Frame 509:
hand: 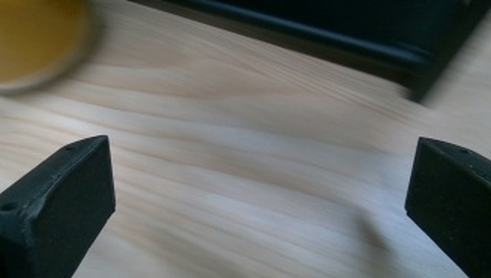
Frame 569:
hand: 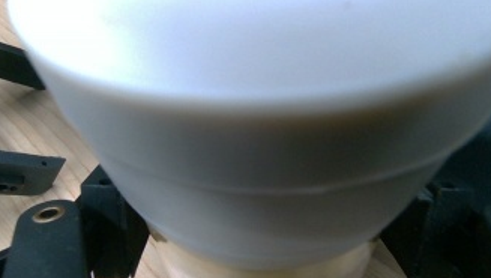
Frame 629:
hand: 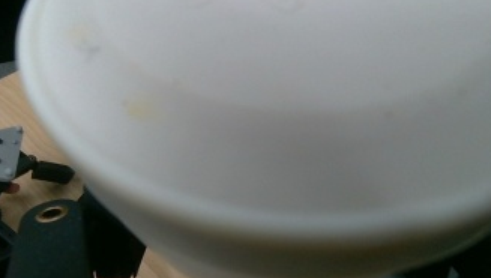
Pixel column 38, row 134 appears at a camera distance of 38.1 centimetres.
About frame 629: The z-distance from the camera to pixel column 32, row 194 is 34.1 centimetres.
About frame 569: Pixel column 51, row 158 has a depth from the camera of 13.3 centimetres.
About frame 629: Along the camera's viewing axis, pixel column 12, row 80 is 44.2 centimetres out.
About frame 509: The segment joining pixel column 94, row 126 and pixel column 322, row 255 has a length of 9.0 centimetres.
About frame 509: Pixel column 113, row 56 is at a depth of 13.6 centimetres.
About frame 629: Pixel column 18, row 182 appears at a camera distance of 34.9 centimetres.
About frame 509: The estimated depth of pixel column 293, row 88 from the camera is 12.6 centimetres.
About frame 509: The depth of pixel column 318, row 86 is 12.6 centimetres.
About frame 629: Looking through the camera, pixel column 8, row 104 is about 41.1 centimetres away.
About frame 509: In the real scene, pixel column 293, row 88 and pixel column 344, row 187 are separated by 4.2 centimetres, point to point.
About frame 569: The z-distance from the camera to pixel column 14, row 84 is 18.8 centimetres.
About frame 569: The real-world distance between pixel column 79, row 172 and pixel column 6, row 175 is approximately 2.9 centimetres.
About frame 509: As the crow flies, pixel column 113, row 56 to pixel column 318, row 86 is 8.7 centimetres.
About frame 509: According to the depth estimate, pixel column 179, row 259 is 9.6 centimetres from the camera.
